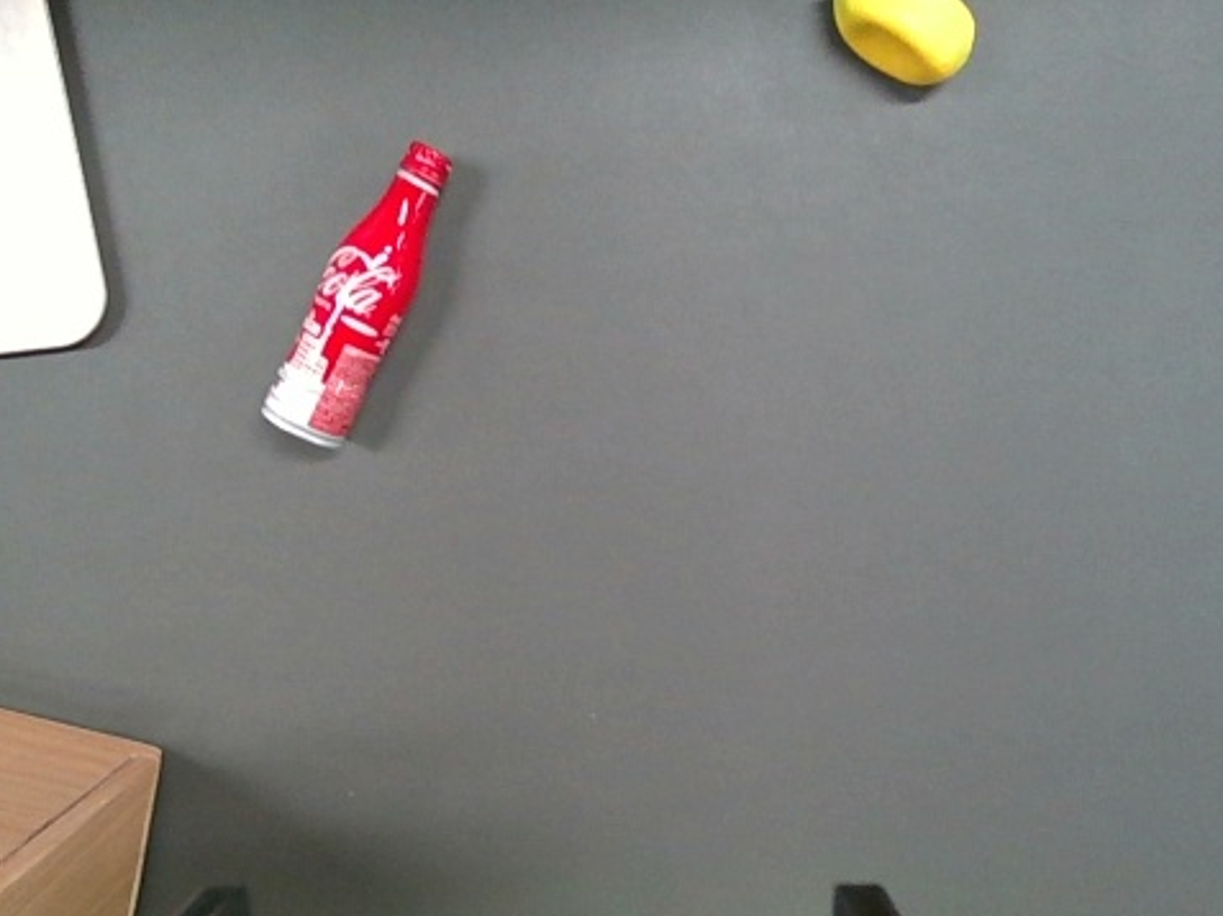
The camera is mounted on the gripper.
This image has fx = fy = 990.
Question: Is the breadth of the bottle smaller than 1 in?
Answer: no

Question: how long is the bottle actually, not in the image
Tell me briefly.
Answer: I'd put the bottle at 7.5 in.

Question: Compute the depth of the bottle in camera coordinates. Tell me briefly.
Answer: Estimated at 23.0 in.

